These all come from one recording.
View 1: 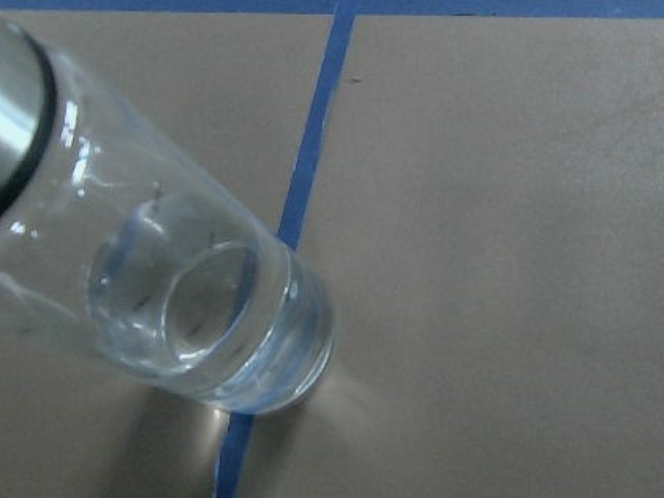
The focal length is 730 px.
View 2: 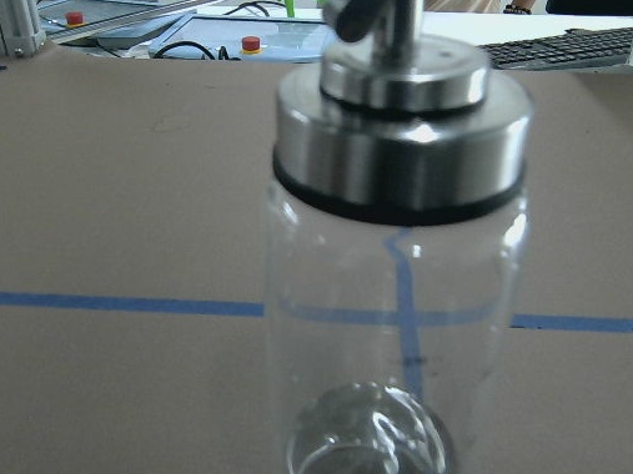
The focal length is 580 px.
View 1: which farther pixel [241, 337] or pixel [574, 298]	Pixel [574, 298].
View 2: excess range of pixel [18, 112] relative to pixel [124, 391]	243mm.
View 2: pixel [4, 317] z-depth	295mm.
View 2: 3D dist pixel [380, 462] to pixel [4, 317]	200mm.
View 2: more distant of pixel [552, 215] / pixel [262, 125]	Pixel [262, 125].
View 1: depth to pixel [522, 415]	240mm.
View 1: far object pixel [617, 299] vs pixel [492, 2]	Pixel [492, 2].
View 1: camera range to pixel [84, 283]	156mm.
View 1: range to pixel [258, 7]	333mm.
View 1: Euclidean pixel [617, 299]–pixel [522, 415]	51mm.
